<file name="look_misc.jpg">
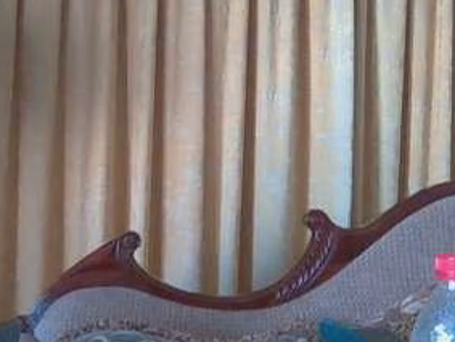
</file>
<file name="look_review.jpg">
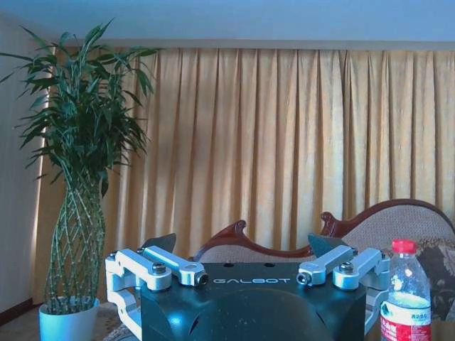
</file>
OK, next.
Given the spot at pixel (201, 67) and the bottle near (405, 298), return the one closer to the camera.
bottle near (405, 298)
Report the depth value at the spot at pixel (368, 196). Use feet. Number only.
7.7
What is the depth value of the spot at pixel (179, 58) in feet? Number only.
8.2
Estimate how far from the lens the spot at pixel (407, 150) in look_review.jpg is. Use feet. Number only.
7.7
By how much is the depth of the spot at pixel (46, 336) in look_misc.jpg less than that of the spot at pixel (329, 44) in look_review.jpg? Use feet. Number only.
1.8
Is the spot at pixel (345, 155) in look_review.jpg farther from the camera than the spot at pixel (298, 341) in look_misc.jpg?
yes
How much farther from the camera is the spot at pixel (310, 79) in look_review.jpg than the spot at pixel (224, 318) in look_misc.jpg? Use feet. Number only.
2.0
